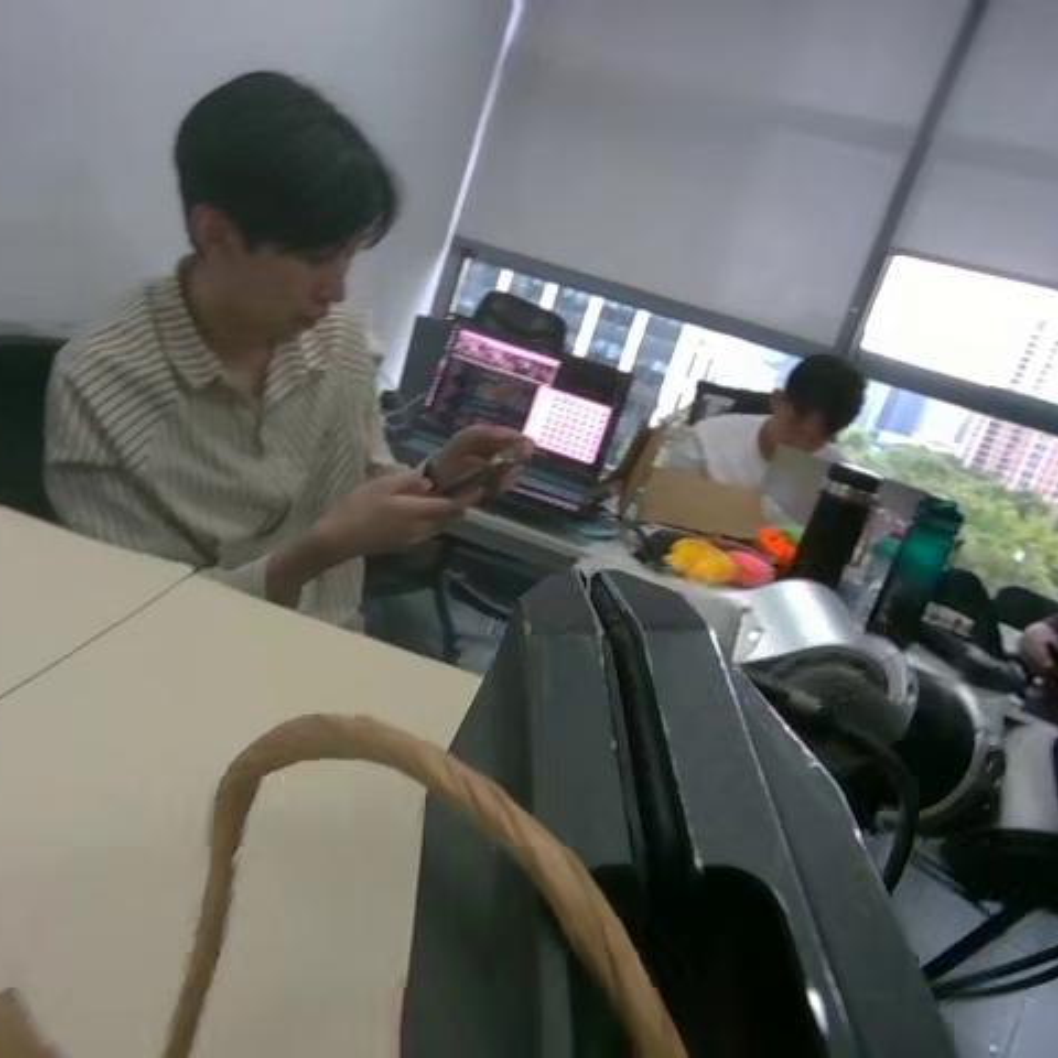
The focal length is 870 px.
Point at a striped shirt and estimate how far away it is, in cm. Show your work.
Position in the image: (170, 463)
Edges: (50, 402), (383, 468)
Span in pixels = sqrt((383 - 50)^2 + (468 - 402)^2) = 339 px
Physical span: about 39.6 cm
Distance = focal length * physical span / span in pixels = 870 * 39.6 / 339 = 101.6 cm
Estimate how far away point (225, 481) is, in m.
0.97
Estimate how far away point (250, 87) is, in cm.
81.3
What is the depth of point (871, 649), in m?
0.33
